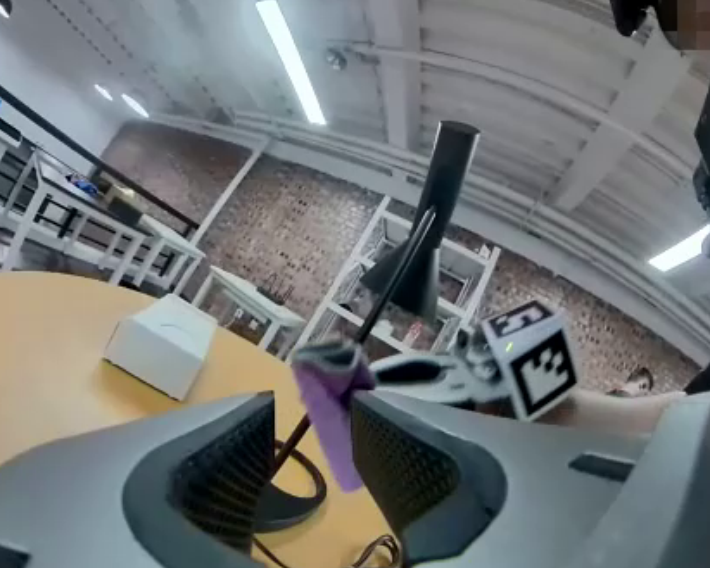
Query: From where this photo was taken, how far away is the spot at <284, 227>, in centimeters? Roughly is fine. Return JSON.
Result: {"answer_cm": 288}
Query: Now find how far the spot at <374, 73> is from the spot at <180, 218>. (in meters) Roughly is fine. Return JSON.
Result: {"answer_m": 2.66}
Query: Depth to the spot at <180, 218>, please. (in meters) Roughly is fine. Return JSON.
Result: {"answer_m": 2.63}
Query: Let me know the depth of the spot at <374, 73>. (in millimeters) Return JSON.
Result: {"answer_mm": 1917}
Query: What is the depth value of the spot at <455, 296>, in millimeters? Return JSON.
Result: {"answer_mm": 2421}
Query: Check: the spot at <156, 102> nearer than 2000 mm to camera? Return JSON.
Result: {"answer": false}
